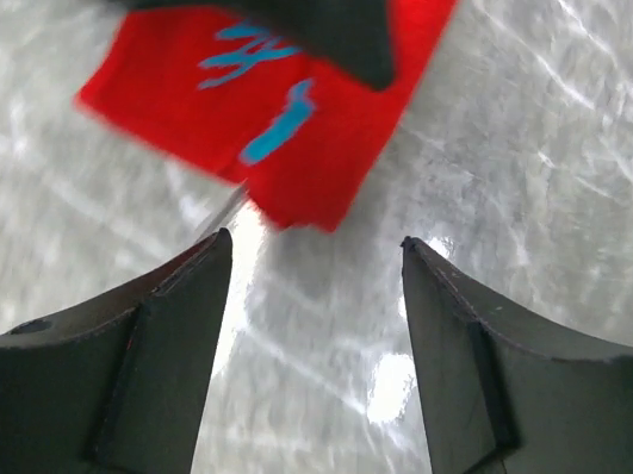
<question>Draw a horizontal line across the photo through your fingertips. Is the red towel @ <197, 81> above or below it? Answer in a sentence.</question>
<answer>In the photo, the red towel @ <197, 81> is above the fingertips.</answer>
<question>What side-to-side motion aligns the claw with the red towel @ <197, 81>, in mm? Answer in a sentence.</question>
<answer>The horizontal offset in the image from the tool tip to the red towel @ <197, 81> is 64 mm left.</answer>
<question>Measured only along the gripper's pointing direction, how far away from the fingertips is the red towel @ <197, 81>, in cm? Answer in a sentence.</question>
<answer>Projected onto the approach axis, the distance from the fingertips to the red towel @ <197, 81> comes to 10.7 cm.</answer>
